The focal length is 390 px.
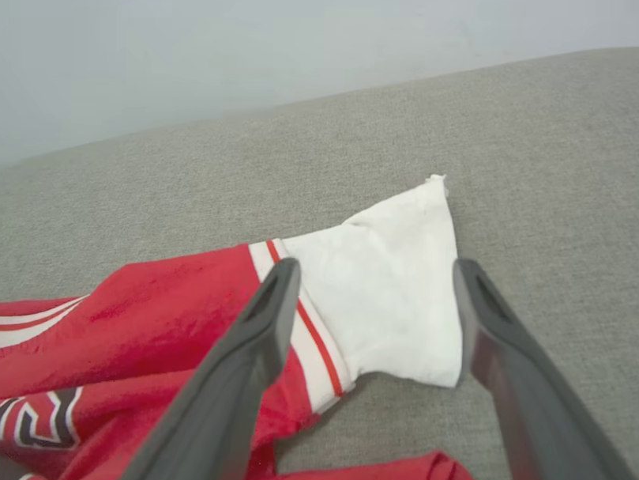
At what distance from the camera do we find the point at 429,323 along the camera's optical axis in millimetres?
176

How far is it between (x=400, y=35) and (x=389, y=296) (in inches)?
16.68

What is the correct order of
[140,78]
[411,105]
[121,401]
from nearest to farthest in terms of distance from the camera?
[121,401], [411,105], [140,78]

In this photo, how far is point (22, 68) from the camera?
0.569 meters

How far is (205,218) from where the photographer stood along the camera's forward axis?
0.283 metres

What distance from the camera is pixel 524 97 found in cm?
29.8

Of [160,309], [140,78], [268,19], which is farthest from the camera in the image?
[140,78]

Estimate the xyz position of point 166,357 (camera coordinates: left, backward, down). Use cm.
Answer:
(7.1, -19.0, 5.5)

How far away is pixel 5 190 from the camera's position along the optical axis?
0.418 metres

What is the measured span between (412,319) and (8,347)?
0.212 m

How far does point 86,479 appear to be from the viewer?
0.511ft

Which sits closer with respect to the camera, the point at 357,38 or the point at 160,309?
the point at 160,309

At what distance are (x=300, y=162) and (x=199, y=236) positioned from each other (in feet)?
0.305

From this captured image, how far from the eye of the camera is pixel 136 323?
0.651ft

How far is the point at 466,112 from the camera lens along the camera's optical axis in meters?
0.301

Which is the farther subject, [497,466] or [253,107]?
[253,107]

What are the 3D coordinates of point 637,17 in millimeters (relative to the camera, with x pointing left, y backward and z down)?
(-405, -436, -287)

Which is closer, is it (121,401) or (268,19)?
(121,401)

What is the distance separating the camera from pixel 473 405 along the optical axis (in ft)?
0.509

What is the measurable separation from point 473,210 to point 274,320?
17.6 cm

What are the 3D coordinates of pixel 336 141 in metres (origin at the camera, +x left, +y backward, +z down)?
(-0.014, -0.315, -0.079)

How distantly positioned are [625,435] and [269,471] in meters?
0.143

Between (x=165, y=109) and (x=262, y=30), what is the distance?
0.192m
